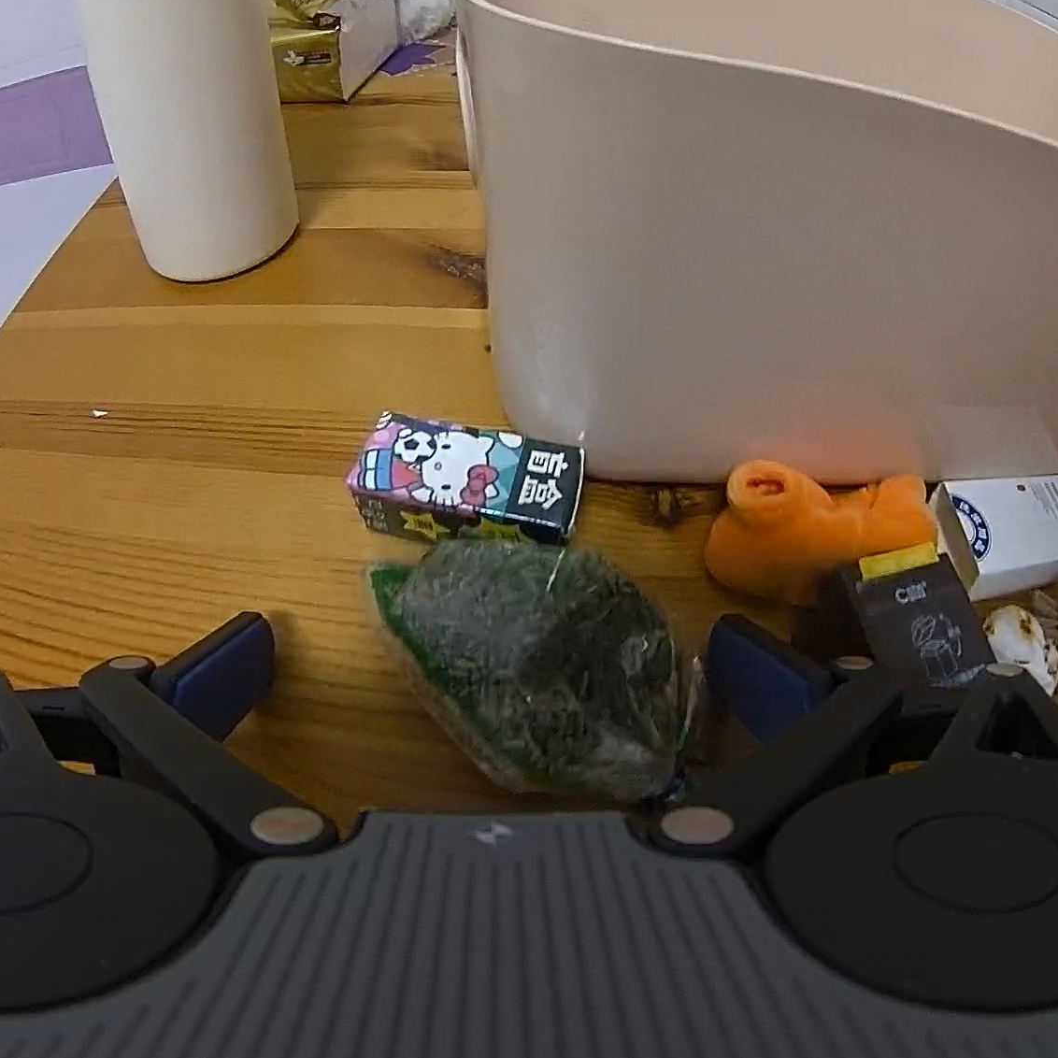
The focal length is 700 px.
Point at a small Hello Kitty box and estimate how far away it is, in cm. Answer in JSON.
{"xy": [427, 480], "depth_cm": 15.2}
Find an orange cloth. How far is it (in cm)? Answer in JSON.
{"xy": [780, 531], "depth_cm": 14.7}
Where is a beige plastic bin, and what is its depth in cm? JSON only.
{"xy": [807, 206], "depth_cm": 10.0}
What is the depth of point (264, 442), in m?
0.190
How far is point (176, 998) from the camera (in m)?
0.035
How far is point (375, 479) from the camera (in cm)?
15.3
